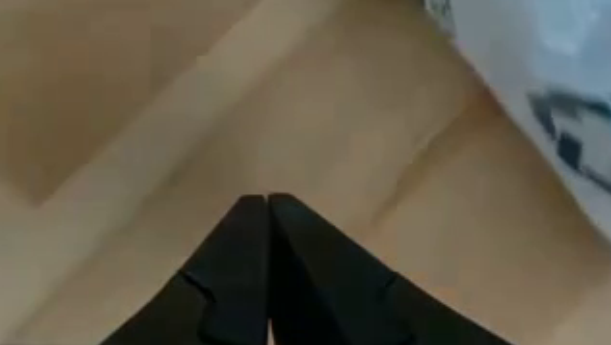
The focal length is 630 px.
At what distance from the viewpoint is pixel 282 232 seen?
0.291 feet

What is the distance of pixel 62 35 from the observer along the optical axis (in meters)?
0.10

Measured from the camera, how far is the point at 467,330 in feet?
0.22

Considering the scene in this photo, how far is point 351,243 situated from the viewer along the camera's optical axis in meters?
0.09

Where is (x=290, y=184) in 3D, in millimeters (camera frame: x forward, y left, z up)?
(127, 4, -2)

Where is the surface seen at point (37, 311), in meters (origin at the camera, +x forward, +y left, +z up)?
(0.114, 0.051, -0.027)

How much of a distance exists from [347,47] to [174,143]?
0.04 m

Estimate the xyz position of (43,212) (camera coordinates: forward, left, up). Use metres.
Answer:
(0.110, 0.049, -0.008)

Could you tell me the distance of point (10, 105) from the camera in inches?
4.06

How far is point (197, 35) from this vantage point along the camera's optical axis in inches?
4.42

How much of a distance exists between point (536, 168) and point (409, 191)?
30mm

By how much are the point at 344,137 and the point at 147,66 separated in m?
0.04

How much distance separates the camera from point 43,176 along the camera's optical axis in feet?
0.35

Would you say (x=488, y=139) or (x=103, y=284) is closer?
(x=103, y=284)

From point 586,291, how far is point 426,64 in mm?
68

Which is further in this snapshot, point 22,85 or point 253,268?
point 22,85

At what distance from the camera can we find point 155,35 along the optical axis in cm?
11.0

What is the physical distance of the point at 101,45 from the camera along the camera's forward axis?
10.6cm

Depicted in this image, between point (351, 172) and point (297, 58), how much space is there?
0.03 metres

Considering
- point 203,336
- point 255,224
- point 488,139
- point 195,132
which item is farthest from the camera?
point 488,139

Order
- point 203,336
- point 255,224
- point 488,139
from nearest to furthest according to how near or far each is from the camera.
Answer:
point 203,336
point 255,224
point 488,139

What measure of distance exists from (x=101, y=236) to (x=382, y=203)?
0.06 m
